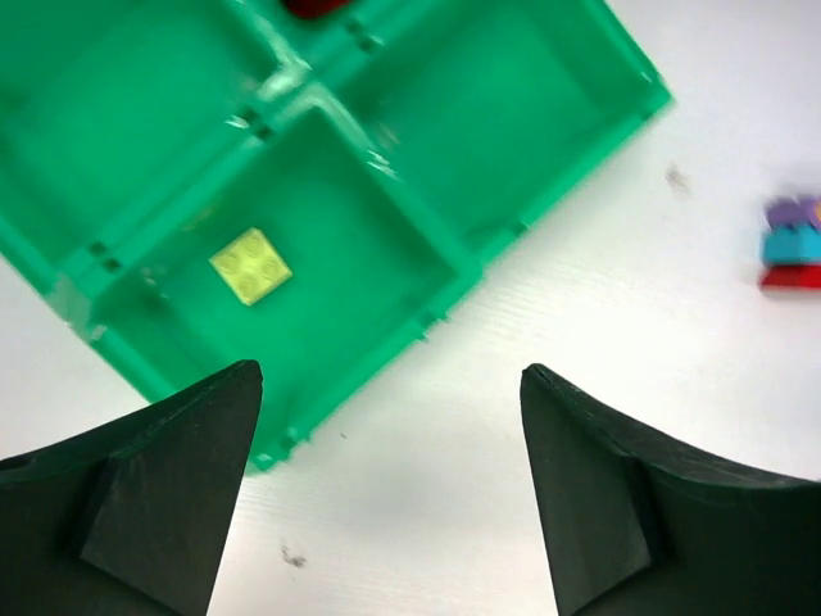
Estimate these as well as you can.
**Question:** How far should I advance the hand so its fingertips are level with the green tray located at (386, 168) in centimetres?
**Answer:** approx. 11.3 centimeters

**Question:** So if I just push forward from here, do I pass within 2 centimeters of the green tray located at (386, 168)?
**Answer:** yes

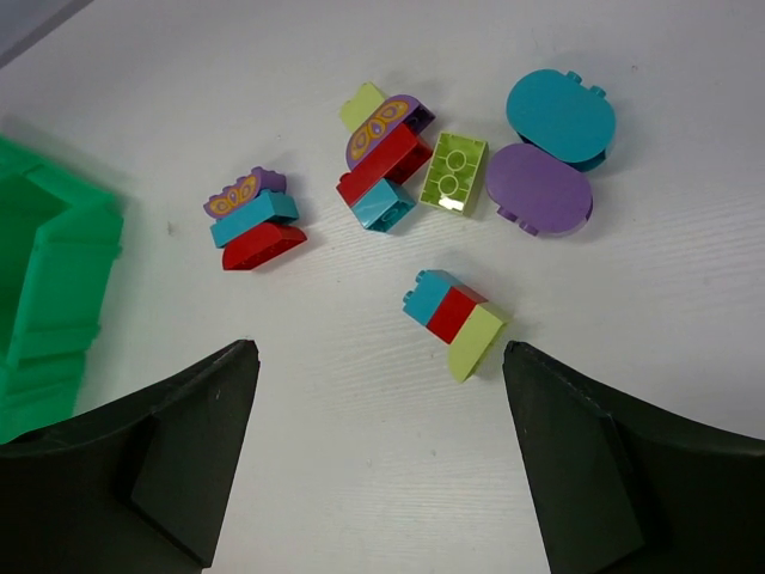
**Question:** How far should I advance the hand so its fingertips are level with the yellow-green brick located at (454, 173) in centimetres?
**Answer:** approx. 16.9 centimeters

